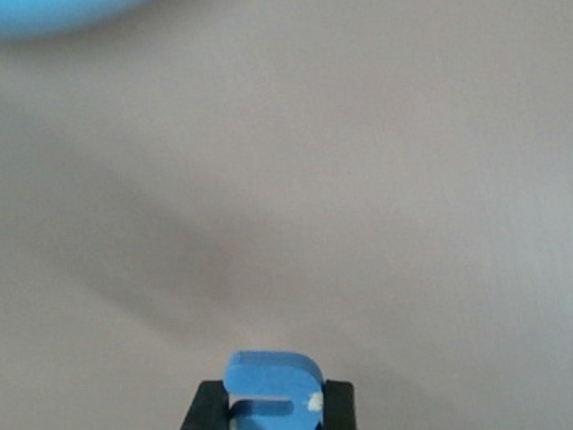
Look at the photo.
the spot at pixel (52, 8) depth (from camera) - 19.5 cm
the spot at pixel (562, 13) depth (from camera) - 20.5 cm
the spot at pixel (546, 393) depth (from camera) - 22.6 cm
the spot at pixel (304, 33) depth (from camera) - 20.7 cm
